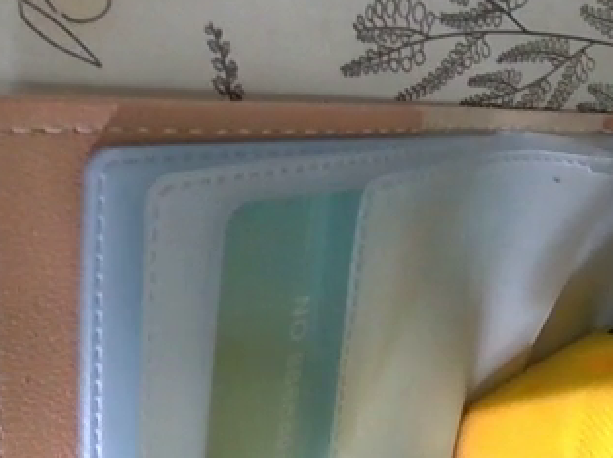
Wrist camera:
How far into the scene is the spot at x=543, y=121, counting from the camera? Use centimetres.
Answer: 12.4 centimetres
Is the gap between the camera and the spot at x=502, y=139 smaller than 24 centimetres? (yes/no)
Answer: yes
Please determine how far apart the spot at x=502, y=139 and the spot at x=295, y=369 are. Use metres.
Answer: 0.049 metres
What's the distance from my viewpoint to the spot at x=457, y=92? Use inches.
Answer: 4.5 inches
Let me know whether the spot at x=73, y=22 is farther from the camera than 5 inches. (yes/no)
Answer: no
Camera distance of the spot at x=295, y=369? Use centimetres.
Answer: 10.1 centimetres
